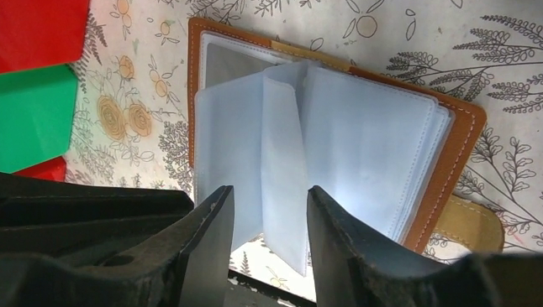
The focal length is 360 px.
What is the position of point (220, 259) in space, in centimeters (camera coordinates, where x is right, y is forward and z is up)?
(-1.6, 11.3, -3.3)

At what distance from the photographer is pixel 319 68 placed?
16.4 cm

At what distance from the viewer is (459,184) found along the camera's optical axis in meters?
0.156

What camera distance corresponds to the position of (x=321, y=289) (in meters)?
0.107

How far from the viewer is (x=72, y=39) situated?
27.6 centimetres

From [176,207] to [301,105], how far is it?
0.074 meters

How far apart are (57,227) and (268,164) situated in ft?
0.303

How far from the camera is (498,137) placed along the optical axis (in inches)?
5.54

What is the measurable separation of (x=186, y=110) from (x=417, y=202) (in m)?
0.155

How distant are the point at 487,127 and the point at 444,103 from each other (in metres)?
0.019

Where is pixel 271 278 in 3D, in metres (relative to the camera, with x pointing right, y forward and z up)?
(0.000, 0.253, -0.087)

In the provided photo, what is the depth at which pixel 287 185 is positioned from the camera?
0.178 metres

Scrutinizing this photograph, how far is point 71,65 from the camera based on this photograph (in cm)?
31.0

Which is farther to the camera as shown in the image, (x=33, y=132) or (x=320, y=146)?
(x=33, y=132)

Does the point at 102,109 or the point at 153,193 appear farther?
the point at 102,109

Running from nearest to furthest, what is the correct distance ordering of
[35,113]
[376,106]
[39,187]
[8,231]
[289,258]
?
[8,231] < [39,187] < [376,106] < [289,258] < [35,113]

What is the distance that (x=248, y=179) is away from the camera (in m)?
0.176

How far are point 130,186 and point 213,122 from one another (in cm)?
20.7

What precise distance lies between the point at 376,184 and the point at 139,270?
128 mm

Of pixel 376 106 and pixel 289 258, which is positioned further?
pixel 289 258

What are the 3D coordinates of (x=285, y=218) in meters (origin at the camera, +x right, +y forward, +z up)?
(0.007, 0.189, -0.034)

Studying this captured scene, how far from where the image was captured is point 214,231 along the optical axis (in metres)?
0.104

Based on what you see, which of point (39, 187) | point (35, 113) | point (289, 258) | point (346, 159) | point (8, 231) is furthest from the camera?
point (35, 113)
